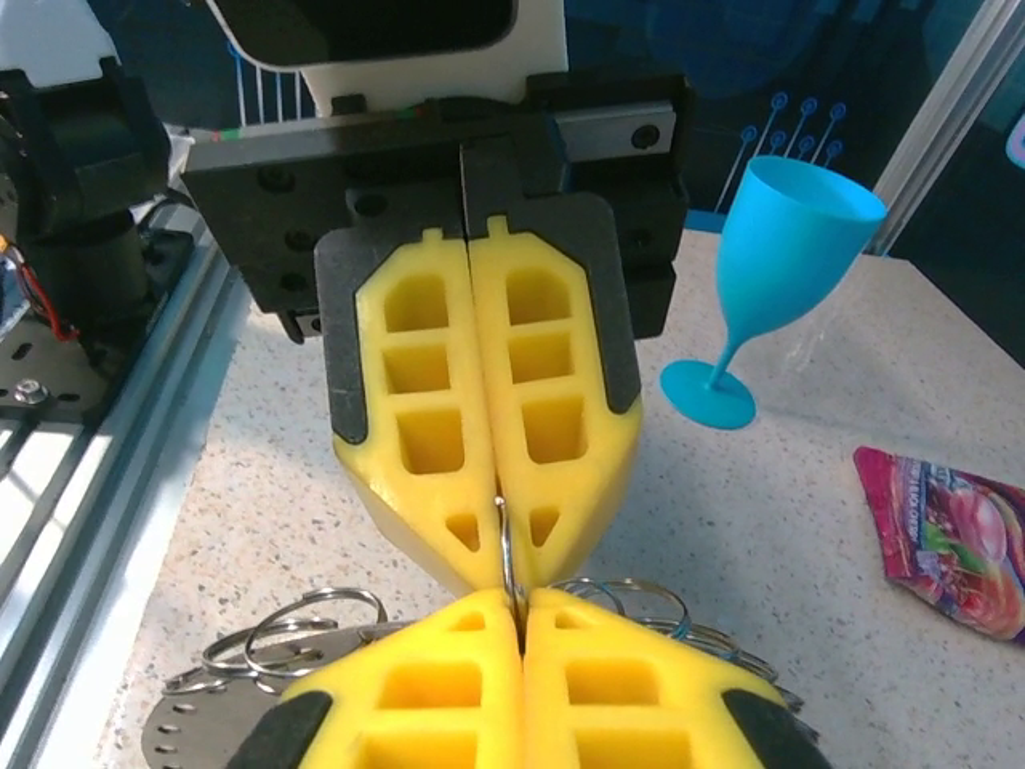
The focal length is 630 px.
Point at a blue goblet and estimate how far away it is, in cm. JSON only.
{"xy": [783, 265], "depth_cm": 35.9}
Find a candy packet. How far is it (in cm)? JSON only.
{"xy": [948, 543], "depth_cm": 36.7}
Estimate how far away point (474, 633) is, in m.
0.08
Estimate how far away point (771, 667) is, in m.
0.32
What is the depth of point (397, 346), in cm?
10.6
